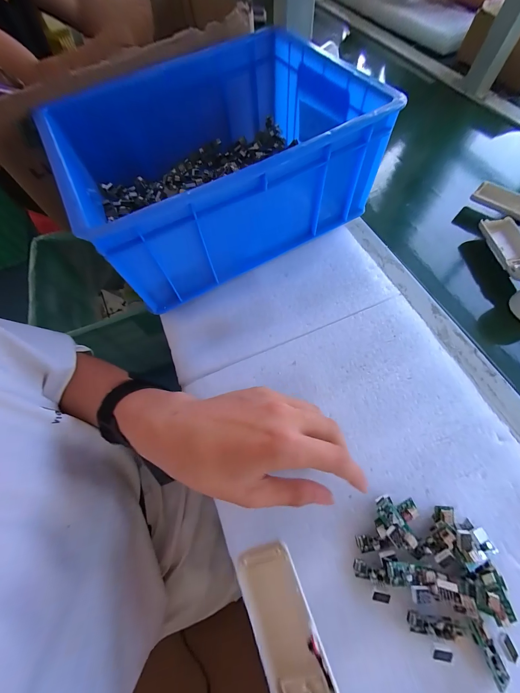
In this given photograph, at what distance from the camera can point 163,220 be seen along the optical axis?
0.22 meters

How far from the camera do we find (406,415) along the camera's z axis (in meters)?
0.24

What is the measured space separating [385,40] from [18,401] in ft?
4.46

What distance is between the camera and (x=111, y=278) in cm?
113.7

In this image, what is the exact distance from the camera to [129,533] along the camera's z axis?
271 mm

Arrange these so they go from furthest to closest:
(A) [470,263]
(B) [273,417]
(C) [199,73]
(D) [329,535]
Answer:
(A) [470,263] > (C) [199,73] > (D) [329,535] > (B) [273,417]

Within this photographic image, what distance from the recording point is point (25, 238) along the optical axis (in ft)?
4.26

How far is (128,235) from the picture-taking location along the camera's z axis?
0.22 metres

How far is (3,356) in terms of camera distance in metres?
0.19

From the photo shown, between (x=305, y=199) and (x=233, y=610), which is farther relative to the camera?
(x=233, y=610)

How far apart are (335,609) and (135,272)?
0.33m

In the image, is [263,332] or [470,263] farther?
[470,263]

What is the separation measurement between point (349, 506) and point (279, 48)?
55.5 cm

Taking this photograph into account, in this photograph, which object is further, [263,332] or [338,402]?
[263,332]

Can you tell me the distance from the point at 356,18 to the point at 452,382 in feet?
3.90

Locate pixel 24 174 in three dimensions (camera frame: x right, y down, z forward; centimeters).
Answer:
(-32.2, -23.5, 34.6)

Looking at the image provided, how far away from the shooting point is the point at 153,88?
335mm

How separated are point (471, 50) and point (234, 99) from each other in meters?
0.63

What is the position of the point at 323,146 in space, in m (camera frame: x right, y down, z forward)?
(0.059, -0.188, 0.237)

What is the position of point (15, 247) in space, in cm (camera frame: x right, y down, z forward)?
(-126.7, -51.2, 131.0)

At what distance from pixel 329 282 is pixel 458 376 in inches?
6.67

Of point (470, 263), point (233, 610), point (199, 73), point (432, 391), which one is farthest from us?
point (470, 263)

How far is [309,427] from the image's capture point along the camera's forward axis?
0.18 meters
